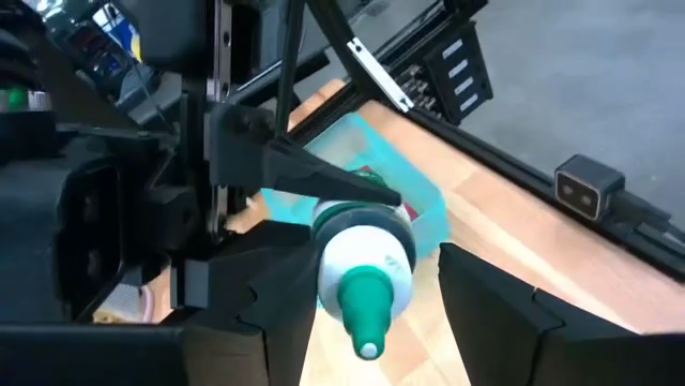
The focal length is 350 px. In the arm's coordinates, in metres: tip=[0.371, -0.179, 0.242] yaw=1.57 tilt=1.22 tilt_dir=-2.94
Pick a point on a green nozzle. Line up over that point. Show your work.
Green nozzle: at (365, 306)
Where the gripper would land: (377, 257)
Offset right in the picture ≈ 0.002 m
Offset up in the picture ≈ -0.025 m
Picture right, in the arm's axes = (cos(yaw), sin(yaw)) = (cos(1.57), sin(1.57)) = (0.001, 1.000)
Picture up, in the arm's axes = (-sin(yaw), cos(yaw)) = (-1.000, 0.001)
Move = offset right × picture right + offset up × picture up = 0.002 × (0.001, 1.000) + (-0.025) × (-1.000, 0.001) = (0.025, 0.002) m
Goal = tip + move = (0.371, -0.179) + (0.025, 0.002) = (0.396, -0.177) m
Length of the move = √(0.025² + 0.002²) = 0.025 m
Lined up before moving (within 0.02 m)? 0.025 ≥ 0.02, so no
